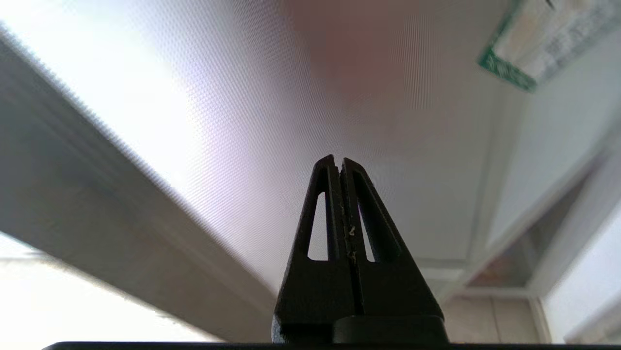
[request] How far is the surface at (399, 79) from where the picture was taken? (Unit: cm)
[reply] Around 47.9 cm.
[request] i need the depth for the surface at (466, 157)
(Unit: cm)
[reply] Looks like 59.6 cm.
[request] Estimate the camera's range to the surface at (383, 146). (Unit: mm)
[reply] 593 mm from the camera.
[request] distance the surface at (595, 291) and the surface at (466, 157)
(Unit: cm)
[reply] Roughly 53.6 cm in a straight line.
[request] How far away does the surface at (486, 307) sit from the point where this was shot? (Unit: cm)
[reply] Roughly 119.6 cm.
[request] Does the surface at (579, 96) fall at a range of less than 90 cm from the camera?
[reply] yes
